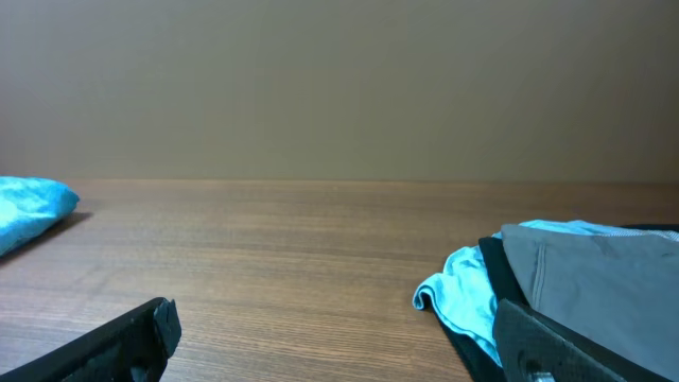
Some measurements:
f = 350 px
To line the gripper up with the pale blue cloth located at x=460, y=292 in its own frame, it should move 11.8 centimetres right and 15.5 centimetres down.
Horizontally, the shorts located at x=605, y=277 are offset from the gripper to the right.
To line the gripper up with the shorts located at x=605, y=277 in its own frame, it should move 25.7 centimetres right and 14.1 centimetres down.
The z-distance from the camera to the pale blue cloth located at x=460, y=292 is 33.0 centimetres.
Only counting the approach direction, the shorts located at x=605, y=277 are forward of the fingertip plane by 19.3 centimetres.
